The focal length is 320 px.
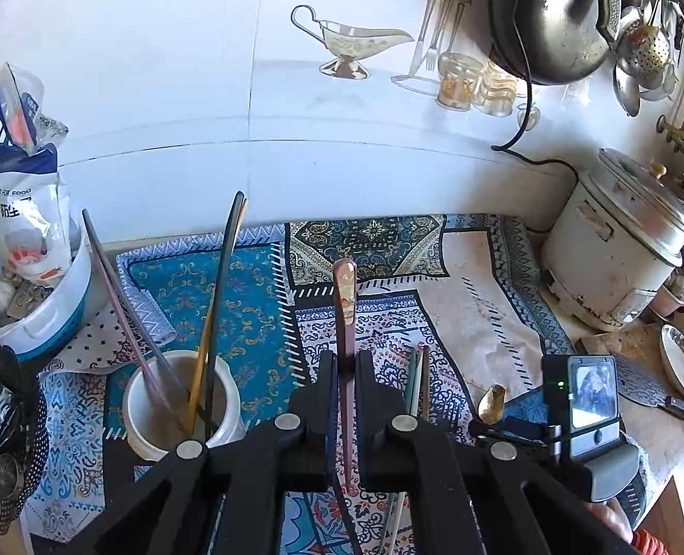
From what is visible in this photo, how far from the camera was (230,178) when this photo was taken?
34.7cm

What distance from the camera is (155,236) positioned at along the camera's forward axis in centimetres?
36.8

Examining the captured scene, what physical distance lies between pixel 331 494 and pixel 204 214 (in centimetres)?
34.6

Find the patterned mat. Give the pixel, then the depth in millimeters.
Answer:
(254, 299), 382 millimeters

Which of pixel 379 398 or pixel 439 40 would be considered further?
pixel 439 40

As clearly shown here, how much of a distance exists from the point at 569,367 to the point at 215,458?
8.71 inches

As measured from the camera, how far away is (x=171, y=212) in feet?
1.159

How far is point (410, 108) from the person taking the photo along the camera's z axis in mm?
335

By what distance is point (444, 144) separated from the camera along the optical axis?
14.95 inches

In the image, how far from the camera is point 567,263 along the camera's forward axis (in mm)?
434

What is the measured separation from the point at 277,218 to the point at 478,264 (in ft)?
1.075

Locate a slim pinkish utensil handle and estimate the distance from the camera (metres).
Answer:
[345,309], 0.112 metres

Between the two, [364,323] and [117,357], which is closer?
[117,357]

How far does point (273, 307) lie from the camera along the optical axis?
37.9cm

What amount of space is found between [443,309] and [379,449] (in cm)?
37.4

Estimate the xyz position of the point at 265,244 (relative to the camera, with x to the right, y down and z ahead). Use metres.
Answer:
(-0.101, -0.043, 0.408)

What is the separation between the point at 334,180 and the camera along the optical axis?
0.386 meters

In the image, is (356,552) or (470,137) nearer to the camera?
(356,552)

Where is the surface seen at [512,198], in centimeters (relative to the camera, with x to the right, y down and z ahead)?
(29.0, -13.6, 47.5)

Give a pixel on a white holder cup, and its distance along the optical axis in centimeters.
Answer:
[181, 408], 21.4 centimeters
